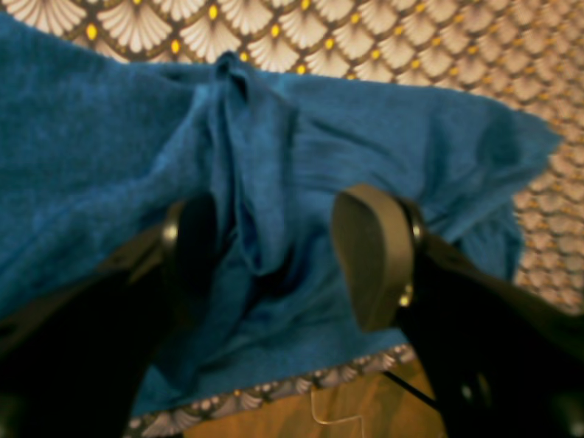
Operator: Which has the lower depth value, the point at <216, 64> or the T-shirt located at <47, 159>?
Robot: the T-shirt located at <47, 159>
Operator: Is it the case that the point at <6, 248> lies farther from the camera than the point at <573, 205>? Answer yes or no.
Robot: no
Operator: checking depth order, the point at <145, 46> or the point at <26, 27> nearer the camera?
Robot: the point at <26, 27>
